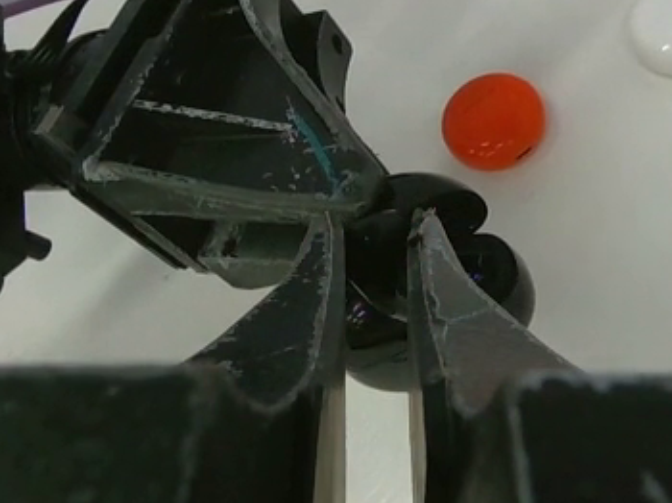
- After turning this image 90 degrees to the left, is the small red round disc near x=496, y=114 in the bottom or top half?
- top
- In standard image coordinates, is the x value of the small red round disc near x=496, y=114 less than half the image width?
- no
